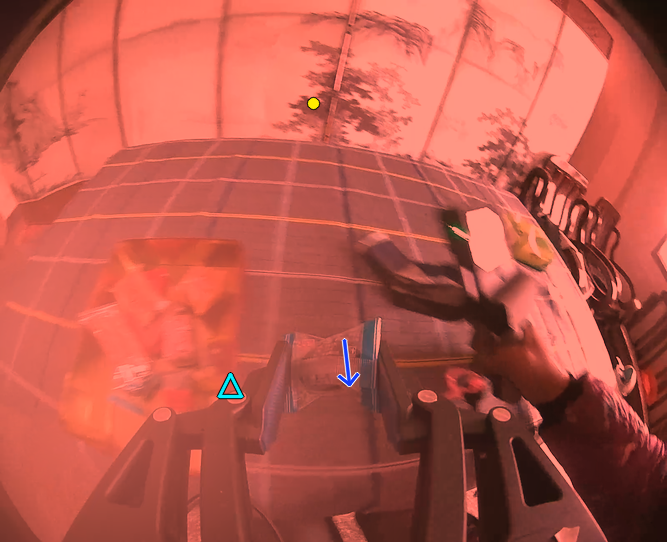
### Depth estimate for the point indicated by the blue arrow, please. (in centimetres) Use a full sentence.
The point indicated by the blue arrow appears at a camera distance of 10.2 centimeters.

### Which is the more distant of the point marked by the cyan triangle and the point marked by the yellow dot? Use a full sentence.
As for the point marked by the cyan triangle and the point marked by the yellow dot, the farther away is the point marked by the yellow dot.

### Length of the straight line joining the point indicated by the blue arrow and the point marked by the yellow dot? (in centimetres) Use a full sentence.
distance from the point indicated by the blue arrow to the point marked by the yellow dot is roughly 108.3 centimeters

